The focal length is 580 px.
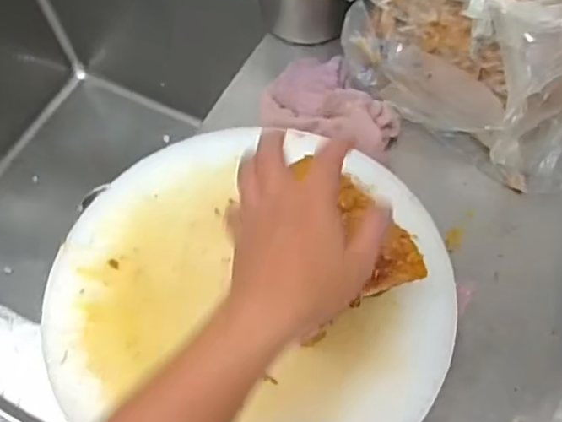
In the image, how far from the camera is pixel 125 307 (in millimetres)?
517

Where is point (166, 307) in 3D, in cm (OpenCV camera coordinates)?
(-10.1, 8.6, 51.7)

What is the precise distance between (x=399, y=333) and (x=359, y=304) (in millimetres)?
42

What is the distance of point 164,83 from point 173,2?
0.173m

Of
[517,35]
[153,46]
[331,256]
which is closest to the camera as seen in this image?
[331,256]

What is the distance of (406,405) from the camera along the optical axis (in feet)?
1.496

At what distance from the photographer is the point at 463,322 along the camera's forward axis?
573mm

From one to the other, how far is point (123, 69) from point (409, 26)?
0.827 metres

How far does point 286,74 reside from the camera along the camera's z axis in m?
0.731

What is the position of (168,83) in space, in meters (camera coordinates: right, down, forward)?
(-0.252, -0.286, 1.358)

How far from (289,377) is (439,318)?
0.137m

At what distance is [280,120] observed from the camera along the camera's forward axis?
0.701 metres

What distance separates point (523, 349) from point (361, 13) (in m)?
0.387

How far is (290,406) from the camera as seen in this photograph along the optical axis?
1.517ft

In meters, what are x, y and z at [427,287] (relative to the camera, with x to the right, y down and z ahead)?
(0.127, 0.066, 0.496)

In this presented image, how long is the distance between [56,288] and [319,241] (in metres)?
0.294

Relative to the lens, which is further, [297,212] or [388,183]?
[388,183]

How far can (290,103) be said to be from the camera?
0.698 metres

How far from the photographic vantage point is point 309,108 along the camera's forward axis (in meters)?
0.678

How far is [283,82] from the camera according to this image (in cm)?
72.4

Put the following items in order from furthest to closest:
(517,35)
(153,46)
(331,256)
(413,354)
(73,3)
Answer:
(153,46), (73,3), (517,35), (413,354), (331,256)

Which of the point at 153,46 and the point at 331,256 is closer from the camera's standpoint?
the point at 331,256

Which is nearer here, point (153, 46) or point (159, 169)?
point (159, 169)
